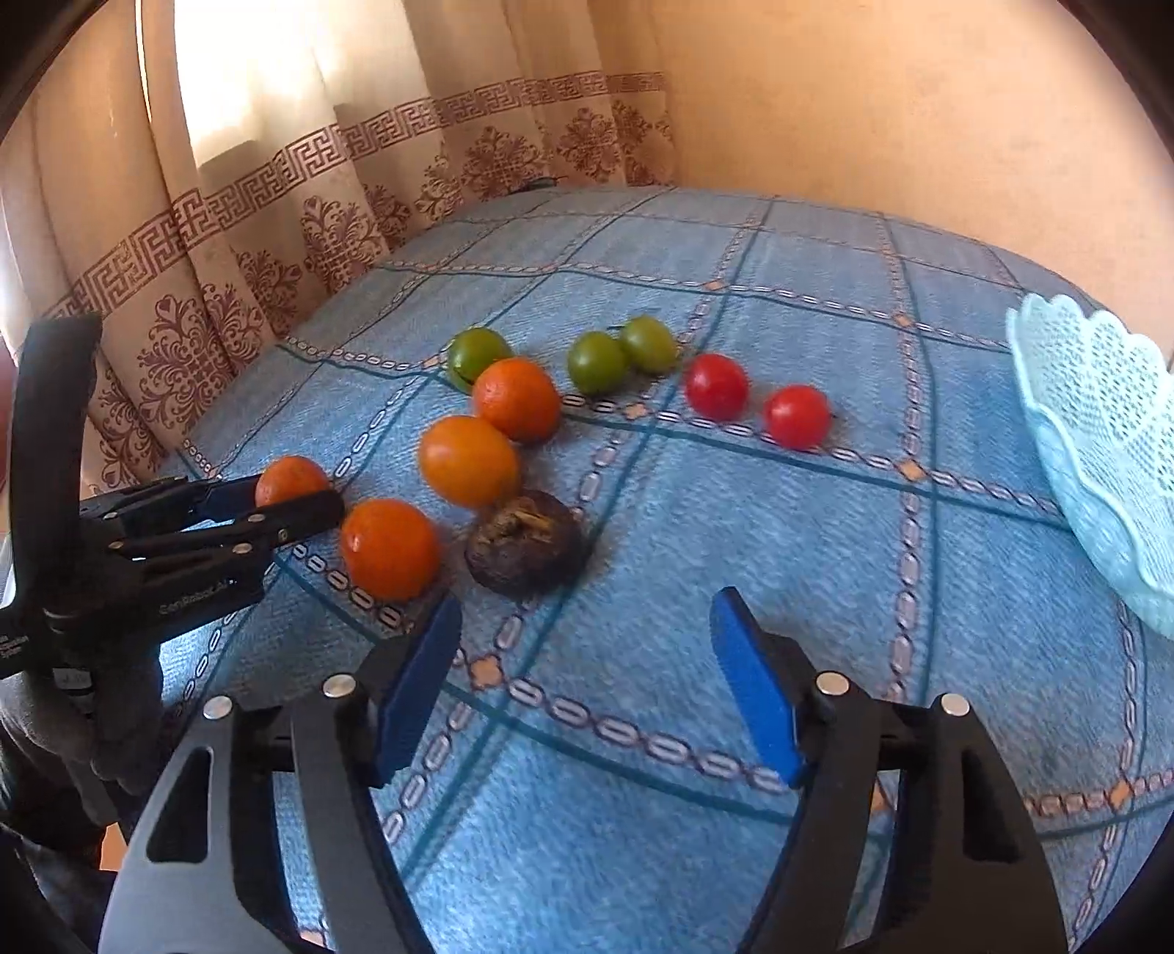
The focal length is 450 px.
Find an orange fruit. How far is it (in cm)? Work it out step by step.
Location: (467, 459)
Endpoints: (438, 494), (500, 432)
Size in pixels = sqrt((500 - 438)^2 + (494 - 432)^2) = 88 px
Real size: about 3.4 cm
Distance from the camera = focal length * real size / size in pixels = 450 * 3.4 / 88 = 17.4 cm
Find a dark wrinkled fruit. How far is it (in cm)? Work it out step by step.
Location: (527, 548)
Endpoints: (478, 582), (572, 517)
Size in pixels = sqrt((572 - 478)^2 + (582 - 517)^2) = 114 px
Real size: about 3.9 cm
Distance from the camera = focal length * real size / size in pixels = 450 * 3.9 / 114 = 15.4 cm
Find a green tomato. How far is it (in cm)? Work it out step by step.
Location: (596, 362)
Endpoints: (568, 372), (625, 353)
Size in pixels = sqrt((625 - 568)^2 + (372 - 353)^2) = 60 px
Real size: about 2.7 cm
Distance from the camera = focal length * real size / size in pixels = 450 * 2.7 / 60 = 20.2 cm
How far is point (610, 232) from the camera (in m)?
0.345
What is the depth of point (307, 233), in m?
0.365
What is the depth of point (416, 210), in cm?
48.0
